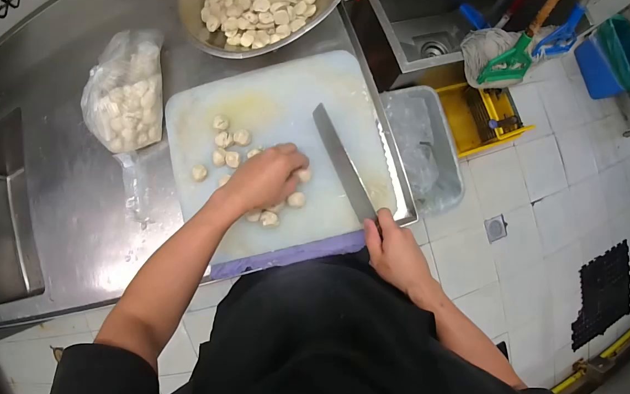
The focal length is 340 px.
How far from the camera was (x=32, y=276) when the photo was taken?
0.986 m

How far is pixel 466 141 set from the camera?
1.368 meters

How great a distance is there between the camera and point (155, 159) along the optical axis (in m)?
0.642

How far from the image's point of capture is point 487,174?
59.19 inches

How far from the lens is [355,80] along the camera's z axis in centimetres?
61.5

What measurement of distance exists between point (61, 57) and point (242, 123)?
0.575 m

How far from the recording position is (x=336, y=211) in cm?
58.8

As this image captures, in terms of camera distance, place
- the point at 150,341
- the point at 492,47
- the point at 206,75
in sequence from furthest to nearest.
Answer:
the point at 492,47 > the point at 206,75 > the point at 150,341

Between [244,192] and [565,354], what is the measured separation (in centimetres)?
199.7

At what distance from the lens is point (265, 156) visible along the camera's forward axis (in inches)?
20.47

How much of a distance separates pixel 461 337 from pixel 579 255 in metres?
1.676

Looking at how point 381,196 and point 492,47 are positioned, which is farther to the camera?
point 492,47

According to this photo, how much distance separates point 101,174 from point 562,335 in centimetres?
218.4

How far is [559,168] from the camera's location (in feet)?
4.870

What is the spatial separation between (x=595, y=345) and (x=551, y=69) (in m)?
1.657

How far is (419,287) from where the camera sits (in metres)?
0.468

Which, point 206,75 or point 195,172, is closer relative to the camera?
point 195,172

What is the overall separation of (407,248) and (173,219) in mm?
444

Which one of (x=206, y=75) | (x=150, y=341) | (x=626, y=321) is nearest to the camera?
(x=150, y=341)

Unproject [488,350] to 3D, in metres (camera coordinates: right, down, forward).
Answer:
(0.239, 0.213, 0.390)

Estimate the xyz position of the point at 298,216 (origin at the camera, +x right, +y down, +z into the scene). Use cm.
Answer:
(-2.9, 3.5, 59.6)

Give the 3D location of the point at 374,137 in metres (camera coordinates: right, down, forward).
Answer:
(0.108, -0.109, 0.613)

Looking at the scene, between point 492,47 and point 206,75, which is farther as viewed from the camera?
point 492,47
